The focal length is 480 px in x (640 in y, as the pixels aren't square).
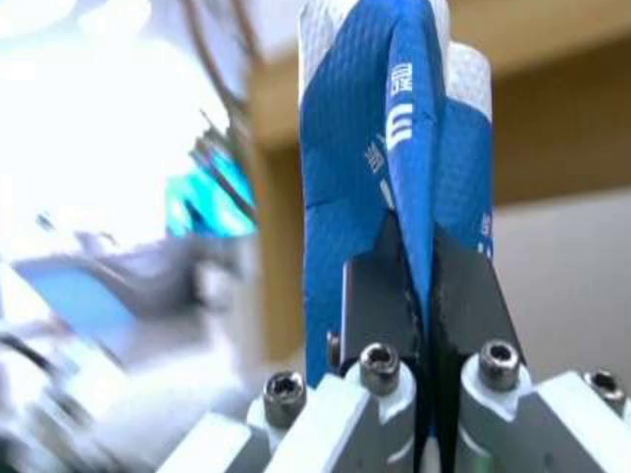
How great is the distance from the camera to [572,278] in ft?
3.379

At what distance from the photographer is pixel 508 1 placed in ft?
1.555

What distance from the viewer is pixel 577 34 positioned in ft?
1.433

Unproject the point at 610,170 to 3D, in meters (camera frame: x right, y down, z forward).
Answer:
(0.496, -0.084, 0.747)

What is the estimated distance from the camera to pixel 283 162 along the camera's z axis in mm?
744

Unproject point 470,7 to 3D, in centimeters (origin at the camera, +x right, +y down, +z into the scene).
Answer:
(16.8, -18.7, 50.1)

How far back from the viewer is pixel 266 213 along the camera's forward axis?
734mm

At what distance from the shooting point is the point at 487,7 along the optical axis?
1.605 ft

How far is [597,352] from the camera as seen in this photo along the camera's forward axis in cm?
100.1

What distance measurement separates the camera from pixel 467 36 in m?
0.503

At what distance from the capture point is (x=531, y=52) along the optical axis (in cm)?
46.4
